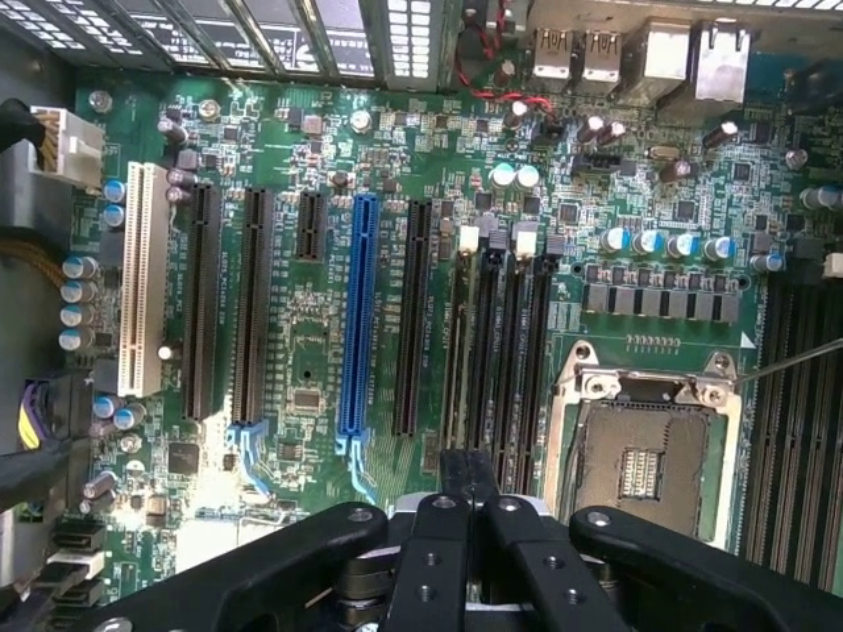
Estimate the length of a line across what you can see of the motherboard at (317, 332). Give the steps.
Physical size ≈ 26.9 cm
Edge pixels: (67, 336), (763, 325)
Size in pixels = √((763 - 67)² + (336 - 325)²) = 696 px
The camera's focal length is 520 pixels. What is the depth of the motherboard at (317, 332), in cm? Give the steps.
Distance from the camera = focal length · physical size / size in pixels = 520 · 26.9 / 696 = 20.1 cm
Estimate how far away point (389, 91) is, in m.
0.198
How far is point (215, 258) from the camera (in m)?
0.197
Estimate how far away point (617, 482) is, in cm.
20.6
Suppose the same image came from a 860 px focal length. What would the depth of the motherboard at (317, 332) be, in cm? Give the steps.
Distance from the camera = focal length · physical size / size in pixels = 860 · 26.9 / 696 = 33.2 cm
